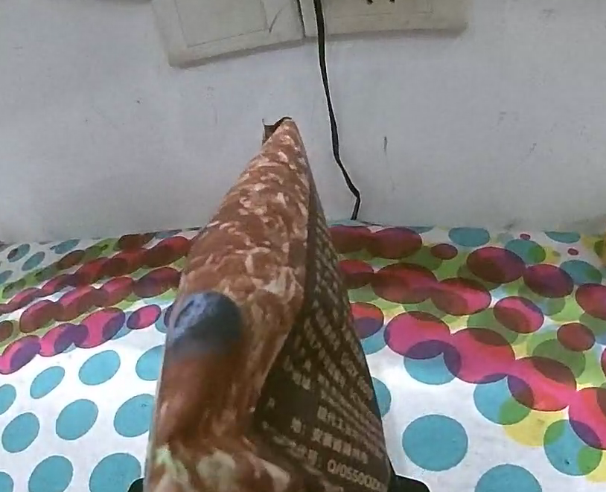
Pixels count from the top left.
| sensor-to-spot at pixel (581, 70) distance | 0.217 metres |
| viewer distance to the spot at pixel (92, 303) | 0.289 metres |
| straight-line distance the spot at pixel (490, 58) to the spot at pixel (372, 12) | 0.071 metres |
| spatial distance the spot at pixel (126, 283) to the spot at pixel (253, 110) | 0.145 metres |
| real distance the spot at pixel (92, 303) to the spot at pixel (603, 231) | 0.352 metres |
